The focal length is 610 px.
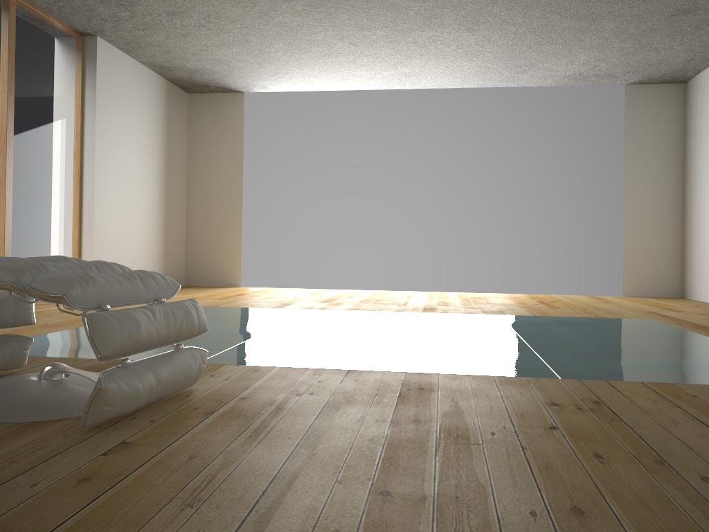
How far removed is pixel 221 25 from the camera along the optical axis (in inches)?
214

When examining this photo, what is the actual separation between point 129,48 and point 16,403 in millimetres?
5178

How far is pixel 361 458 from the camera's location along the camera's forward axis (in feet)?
4.56

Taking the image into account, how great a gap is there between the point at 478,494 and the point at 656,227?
6.71 m

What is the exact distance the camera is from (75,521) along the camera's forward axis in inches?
41.2

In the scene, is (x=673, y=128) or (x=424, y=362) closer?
(x=424, y=362)

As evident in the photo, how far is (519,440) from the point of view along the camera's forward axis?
1542mm

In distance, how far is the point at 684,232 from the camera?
6.97m

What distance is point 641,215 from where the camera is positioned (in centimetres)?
706

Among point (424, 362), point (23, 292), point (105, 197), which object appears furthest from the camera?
point (105, 197)

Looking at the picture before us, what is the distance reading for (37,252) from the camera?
5.16m

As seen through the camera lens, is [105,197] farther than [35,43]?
Yes

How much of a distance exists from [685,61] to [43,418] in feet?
21.8

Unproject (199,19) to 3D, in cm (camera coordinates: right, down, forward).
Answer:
(-133, -197, 528)

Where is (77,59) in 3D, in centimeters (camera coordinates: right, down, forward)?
(-256, -174, 569)

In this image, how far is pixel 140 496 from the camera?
3.79ft

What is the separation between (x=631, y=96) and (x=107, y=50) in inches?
225

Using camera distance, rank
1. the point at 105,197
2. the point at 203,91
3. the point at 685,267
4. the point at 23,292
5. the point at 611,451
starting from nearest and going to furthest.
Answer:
the point at 611,451, the point at 23,292, the point at 105,197, the point at 685,267, the point at 203,91

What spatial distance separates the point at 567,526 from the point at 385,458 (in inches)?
17.6

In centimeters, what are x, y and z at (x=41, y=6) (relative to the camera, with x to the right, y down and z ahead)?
(-258, -199, 507)

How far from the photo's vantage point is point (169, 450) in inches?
55.9

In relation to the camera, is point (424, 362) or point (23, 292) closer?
point (23, 292)

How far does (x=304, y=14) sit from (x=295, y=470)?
4.56 meters
